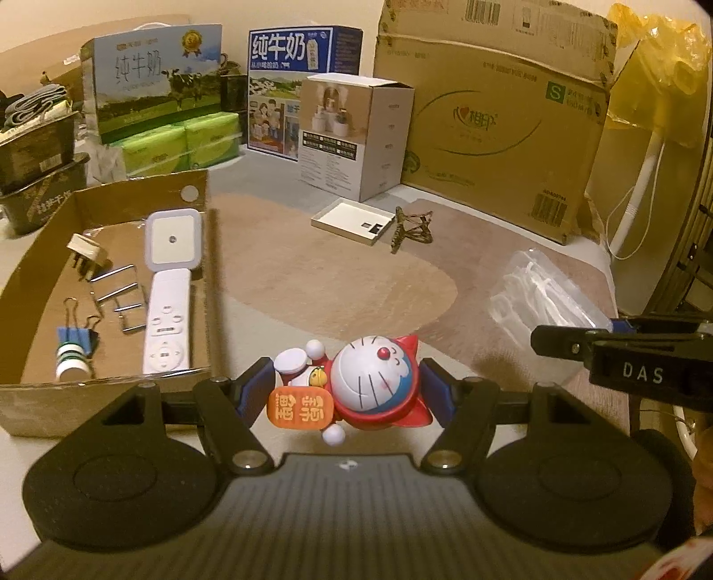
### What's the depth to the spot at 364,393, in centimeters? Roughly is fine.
13 cm.

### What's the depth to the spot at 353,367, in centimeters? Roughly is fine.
13 cm.

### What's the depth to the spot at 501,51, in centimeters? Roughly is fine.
37 cm.

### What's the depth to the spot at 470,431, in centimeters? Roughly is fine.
7 cm.

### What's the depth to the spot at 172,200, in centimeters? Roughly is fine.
40 cm.

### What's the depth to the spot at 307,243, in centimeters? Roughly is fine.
39 cm.

